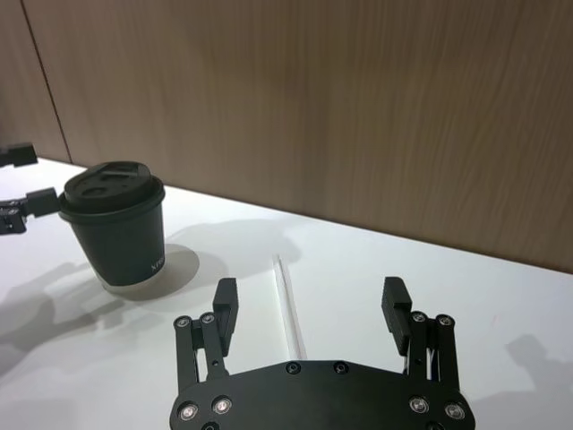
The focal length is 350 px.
<question>i need the depth for the surface at 352,305
Measure in mm. No need to be exact. Digits only.</question>
<answer>329</answer>
<question>distance from camera to the surface at 207,387 in mm? No need to be exact. Digits only.</question>
<answer>109</answer>
<question>From the viewpoint of this shot, is the surface at 540,217 under 200 mm away?</question>
<answer>No.</answer>
<question>the depth at the surface at 335,27 in mm? No need to be exact. Digits only.</question>
<answer>351</answer>
<question>Of the surface at 22,66 and the surface at 392,157, which has the smaller depth?</question>
<answer>surface at 392,157</answer>
<question>Could you tell me how far apart the surface at 392,157 and the surface at 540,217 really are in mm? No need to be exact. Digits only.</question>
<answer>159</answer>
